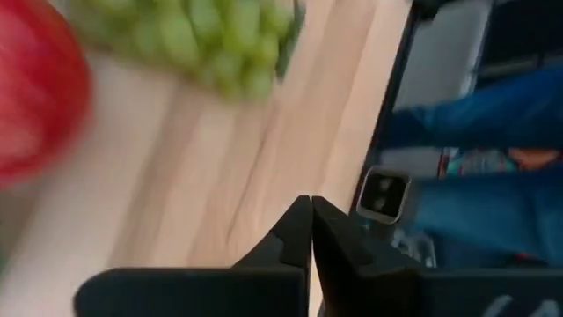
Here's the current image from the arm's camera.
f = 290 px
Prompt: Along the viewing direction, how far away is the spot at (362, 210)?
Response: The spot at (362, 210) lies at roughly 0.260 metres from the camera.

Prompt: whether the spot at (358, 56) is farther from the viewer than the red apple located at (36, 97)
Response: yes

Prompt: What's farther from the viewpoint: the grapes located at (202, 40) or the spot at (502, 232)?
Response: As for the grapes located at (202, 40) and the spot at (502, 232), the farther away is the spot at (502, 232).

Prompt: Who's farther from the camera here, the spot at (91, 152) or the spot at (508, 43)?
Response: Measured from the camera, the farther of the spot at (91, 152) and the spot at (508, 43) is the spot at (508, 43).

